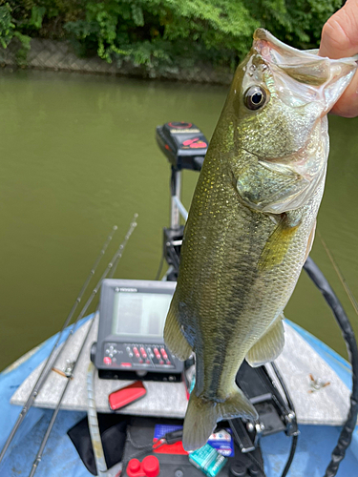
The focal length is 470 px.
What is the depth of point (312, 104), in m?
0.637
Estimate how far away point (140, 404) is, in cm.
98.7
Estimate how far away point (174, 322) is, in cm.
76.1
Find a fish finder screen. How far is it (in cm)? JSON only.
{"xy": [140, 314], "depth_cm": 106.1}
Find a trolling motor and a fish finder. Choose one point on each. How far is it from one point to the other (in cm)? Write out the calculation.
Trolling motor: at (179, 157), depth ≈ 112.5 cm
Fish finder: at (135, 331), depth ≈ 104.8 cm
Difference in the image plane ≈ 41.4 cm
Depth difference = 112.5 - 104.8 = 7.7 cm
Total distance = sqrt(difference in the image plane^2 + depth difference^2) = sqrt(41.4^2 + 7.7^2) = 42.1 cm
